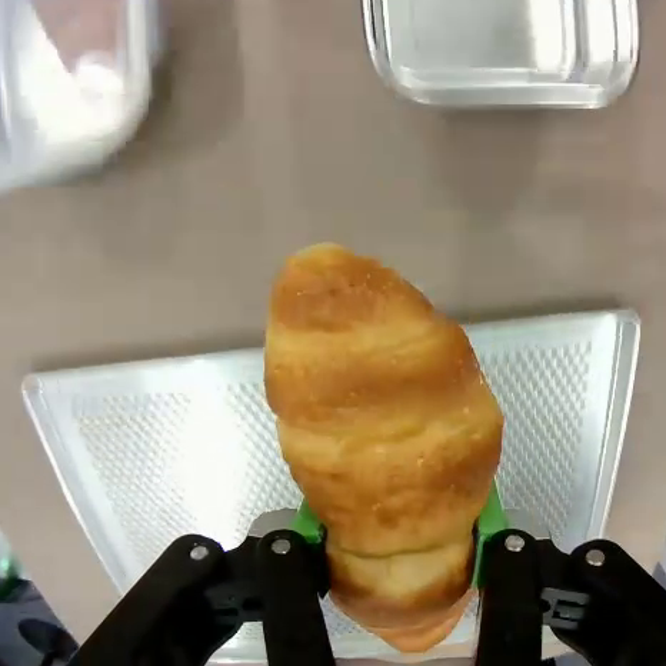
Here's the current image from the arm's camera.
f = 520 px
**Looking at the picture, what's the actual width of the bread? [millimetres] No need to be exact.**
roughly 46 mm

